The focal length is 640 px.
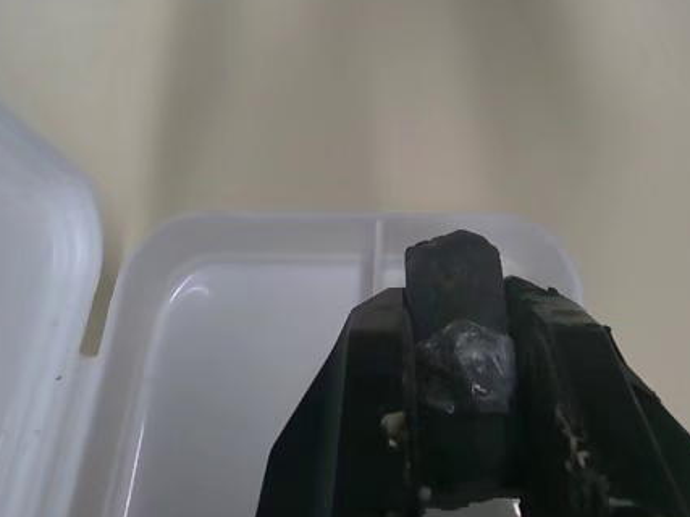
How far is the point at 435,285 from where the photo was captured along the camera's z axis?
0.284ft

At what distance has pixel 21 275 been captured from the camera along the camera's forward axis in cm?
14.3

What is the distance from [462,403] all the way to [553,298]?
0.021 metres

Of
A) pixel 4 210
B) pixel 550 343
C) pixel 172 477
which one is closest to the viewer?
pixel 550 343

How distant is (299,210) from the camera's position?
14.8cm

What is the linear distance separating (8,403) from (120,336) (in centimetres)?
2.4

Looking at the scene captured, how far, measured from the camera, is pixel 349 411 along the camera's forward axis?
6.6 centimetres

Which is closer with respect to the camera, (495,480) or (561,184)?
(495,480)

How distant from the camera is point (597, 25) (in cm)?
17.4

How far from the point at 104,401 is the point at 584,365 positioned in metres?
0.098

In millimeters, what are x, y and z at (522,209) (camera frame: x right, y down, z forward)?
(41, -11, 145)

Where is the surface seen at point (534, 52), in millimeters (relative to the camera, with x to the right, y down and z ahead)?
(52, -57, 171)

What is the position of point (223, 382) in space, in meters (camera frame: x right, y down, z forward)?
(-0.024, 0.025, 0.131)

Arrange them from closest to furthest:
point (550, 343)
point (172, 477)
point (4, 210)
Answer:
1. point (550, 343)
2. point (172, 477)
3. point (4, 210)

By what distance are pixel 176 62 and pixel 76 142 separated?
0.116 ft

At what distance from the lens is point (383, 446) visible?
6.2 centimetres

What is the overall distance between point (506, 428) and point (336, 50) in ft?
0.428

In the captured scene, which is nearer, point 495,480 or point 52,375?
point 495,480

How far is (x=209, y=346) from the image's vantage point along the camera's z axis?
13.4cm

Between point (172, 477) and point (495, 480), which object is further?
point (172, 477)

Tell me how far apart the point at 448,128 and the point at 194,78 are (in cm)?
6.9

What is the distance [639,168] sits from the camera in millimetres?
149

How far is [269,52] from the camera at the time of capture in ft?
0.581
